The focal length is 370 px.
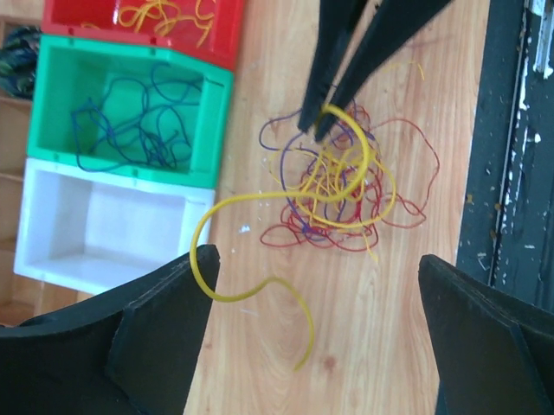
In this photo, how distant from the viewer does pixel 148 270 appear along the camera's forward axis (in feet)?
1.478

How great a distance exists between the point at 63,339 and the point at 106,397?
0.020 meters

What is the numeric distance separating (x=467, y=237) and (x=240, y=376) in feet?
0.963

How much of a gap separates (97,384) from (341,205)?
0.329 metres

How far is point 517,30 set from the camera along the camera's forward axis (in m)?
0.336

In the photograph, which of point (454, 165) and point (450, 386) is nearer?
point (450, 386)

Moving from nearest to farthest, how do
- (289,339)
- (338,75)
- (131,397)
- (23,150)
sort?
1. (131,397)
2. (338,75)
3. (289,339)
4. (23,150)

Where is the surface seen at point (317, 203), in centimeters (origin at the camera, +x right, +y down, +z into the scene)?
(4.4, -0.4, 39.5)

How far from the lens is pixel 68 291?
0.475m

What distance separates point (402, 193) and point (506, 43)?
6.94 inches

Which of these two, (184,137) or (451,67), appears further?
(184,137)

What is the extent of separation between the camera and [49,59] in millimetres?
392

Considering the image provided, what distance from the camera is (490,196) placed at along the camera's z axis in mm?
349

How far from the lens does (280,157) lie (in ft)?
1.334

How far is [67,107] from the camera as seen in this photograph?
42.1 cm

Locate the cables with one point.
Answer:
(339, 194)

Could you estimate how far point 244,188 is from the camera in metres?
0.420

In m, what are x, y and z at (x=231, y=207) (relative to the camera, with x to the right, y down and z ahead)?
(-0.049, 0.000, 0.426)
